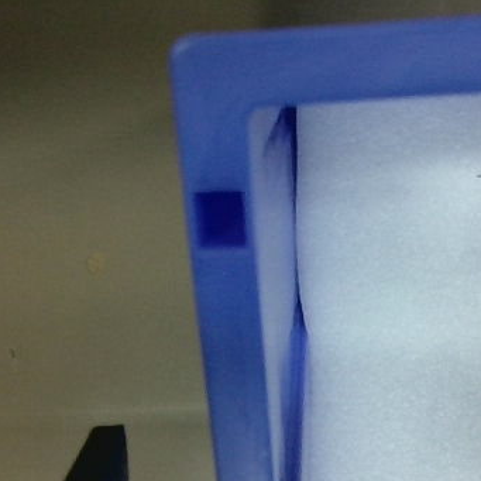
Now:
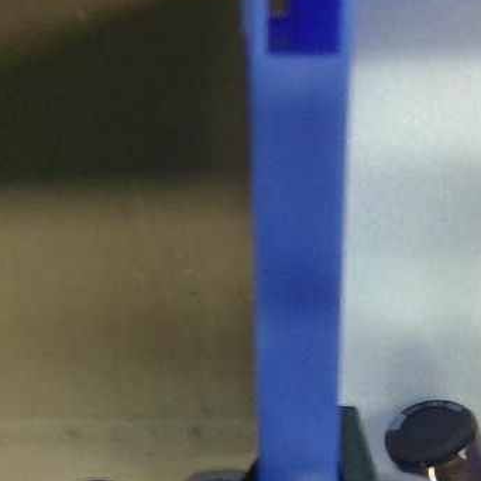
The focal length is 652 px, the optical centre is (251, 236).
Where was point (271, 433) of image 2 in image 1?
moved
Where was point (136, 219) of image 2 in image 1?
out of view
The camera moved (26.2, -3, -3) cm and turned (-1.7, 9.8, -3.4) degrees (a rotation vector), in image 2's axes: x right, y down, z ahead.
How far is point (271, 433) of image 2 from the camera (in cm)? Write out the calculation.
Match in image 1: it moved, so can't triangulate
Estimated depth ≈ 10.1 cm
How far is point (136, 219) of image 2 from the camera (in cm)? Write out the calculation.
Match in image 1: out of view, so can't triangulate
Estimated depth ≈ 26.6 cm
